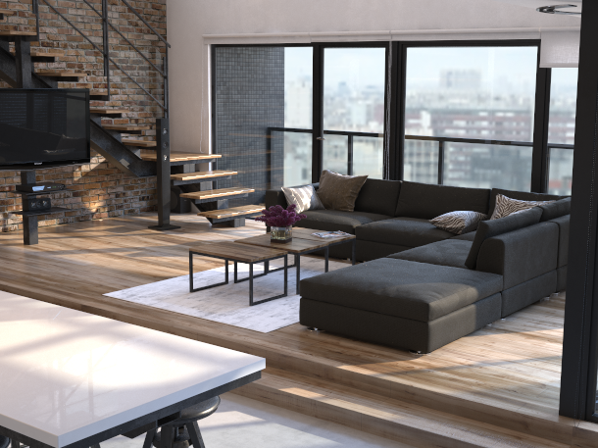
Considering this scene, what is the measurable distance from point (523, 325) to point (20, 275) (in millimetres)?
4119

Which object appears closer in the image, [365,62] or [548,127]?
[548,127]

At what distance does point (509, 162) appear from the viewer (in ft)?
27.0

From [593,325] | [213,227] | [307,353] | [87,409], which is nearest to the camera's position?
[87,409]

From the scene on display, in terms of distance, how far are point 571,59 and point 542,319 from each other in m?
2.76

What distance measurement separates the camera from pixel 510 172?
27.0ft

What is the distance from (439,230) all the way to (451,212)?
0.91 feet

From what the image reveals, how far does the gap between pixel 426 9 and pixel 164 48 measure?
3717 mm

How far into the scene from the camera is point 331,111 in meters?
9.48

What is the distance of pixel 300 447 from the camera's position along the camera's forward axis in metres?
4.42

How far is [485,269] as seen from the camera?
597cm

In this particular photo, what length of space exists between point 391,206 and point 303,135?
1.78 metres

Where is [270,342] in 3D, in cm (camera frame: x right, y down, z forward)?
(-18, 75, 551)

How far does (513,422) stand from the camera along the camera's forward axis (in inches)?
171

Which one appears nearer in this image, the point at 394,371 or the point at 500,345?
the point at 394,371

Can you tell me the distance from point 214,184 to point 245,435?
636 cm

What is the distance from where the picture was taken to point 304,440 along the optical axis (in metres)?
4.50

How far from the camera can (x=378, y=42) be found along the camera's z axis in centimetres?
895

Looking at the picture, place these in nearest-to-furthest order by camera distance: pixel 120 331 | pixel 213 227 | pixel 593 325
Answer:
pixel 120 331
pixel 593 325
pixel 213 227

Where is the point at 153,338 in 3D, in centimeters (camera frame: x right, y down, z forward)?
(-52, 41, 318)

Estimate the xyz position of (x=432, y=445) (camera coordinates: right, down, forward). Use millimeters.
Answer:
(673, 1114, 4336)

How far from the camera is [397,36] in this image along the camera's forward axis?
28.6ft
